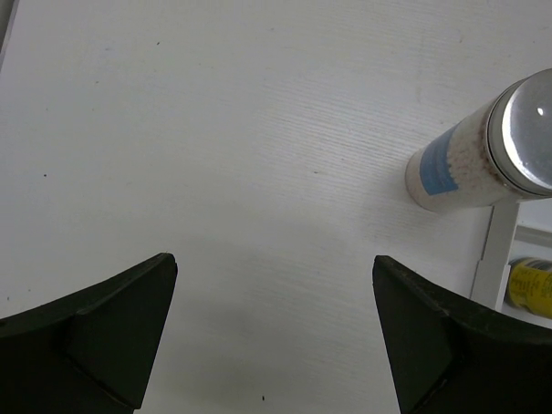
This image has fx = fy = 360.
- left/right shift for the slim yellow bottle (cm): right 18.3
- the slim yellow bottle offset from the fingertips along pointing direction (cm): 3.8
